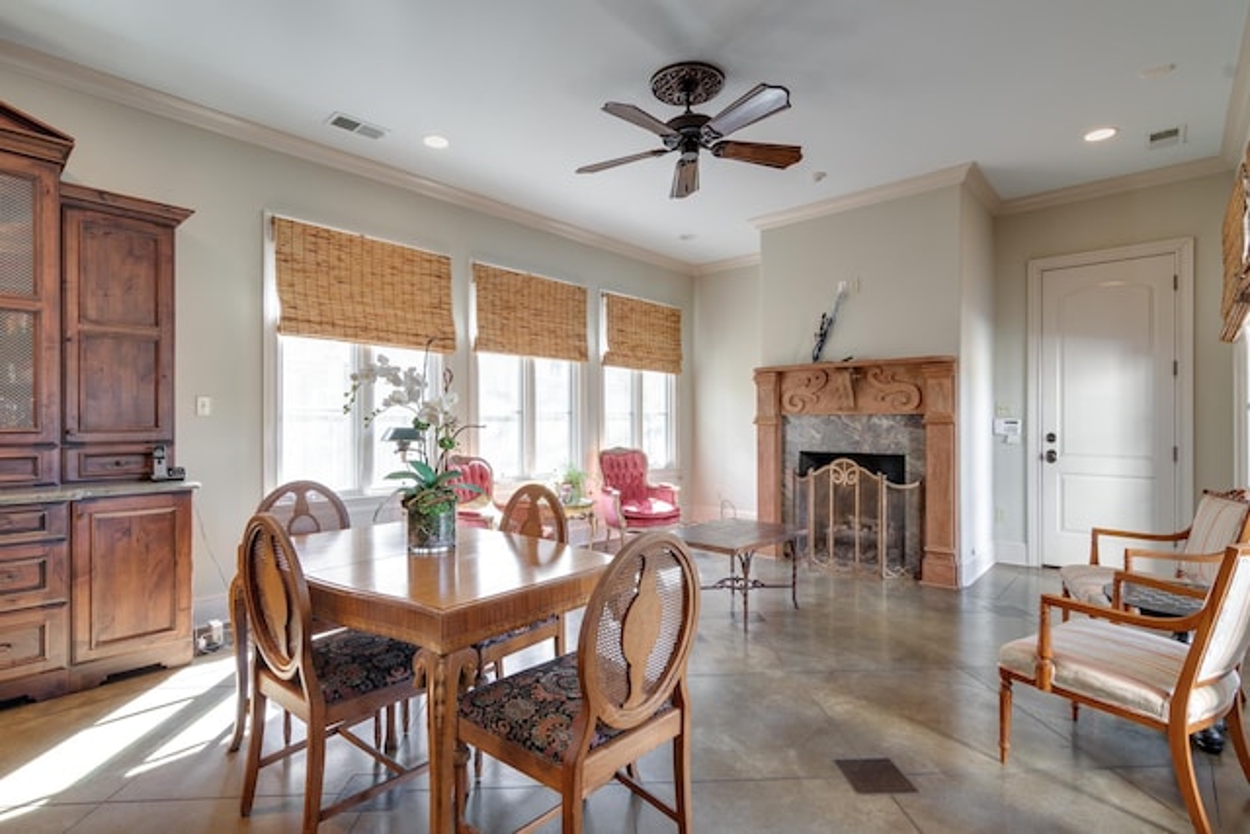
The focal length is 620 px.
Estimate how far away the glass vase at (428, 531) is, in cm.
211.9
